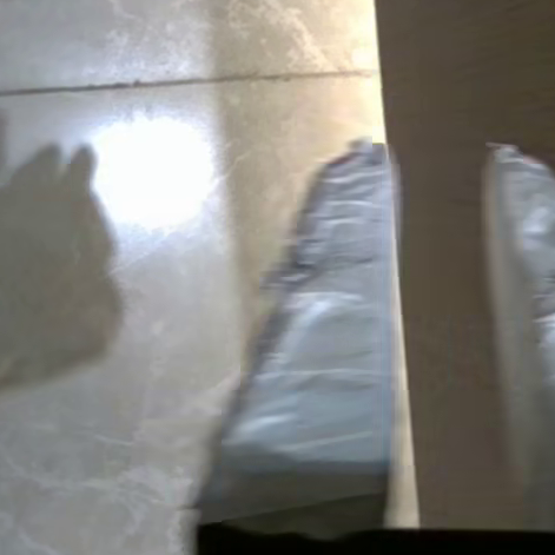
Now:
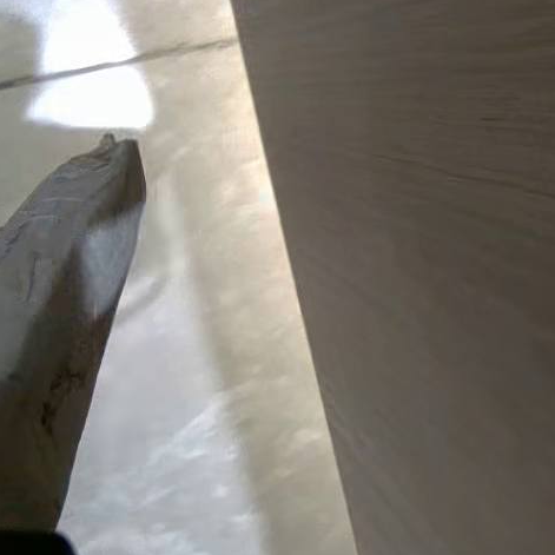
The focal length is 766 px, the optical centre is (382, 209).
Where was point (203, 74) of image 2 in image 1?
[267, 99]
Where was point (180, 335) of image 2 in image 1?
[221, 304]
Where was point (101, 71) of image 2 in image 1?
[191, 85]
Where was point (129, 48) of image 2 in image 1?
[214, 71]
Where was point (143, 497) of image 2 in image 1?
[170, 439]
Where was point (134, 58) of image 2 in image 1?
[217, 79]
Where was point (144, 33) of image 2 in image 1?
[227, 61]
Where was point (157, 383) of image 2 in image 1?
[196, 341]
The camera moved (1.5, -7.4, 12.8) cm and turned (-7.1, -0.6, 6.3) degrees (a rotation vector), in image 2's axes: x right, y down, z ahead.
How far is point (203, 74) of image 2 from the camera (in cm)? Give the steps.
Same point in image 1: (267, 99)
Lens distortion: small
With the camera's turn undone = (267, 99) rotated by (7.1, 0.6, -6.3) degrees = (255, 14)
Shift in y = 14 − 74 = -60 px
Pixels from centre = 14 − 209 = -195 px
Depth = (focal length × move down − pixels from centre × move ahead) ÷ shift = (766 × (-7.4) − (-195) × 12.8) ÷ (-60) = (-5668.4 − (-2496)) ÷ (-60) = -3172.4 ÷ (-60) = 52.9 cm
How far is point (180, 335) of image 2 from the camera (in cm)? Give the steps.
Same point in image 1: (221, 304)
Lens distortion: small
With the camera's turn undone = (221, 304) rotated by (7.1, 0.6, -6.3) degrees = (237, 225)
Shift in y = 225 − 335 = -110 px
Pixels from centre = 225 − 209 = 16 px
Depth = (focal length × move down − pixels from centre × move ahead) ÷ shift = (766 × (-7.4) − 16 × 12.8) ÷ (-110) = (-5668.4 − 204.8) ÷ (-110) = -5873.2 ÷ (-110) = 53.4 cm
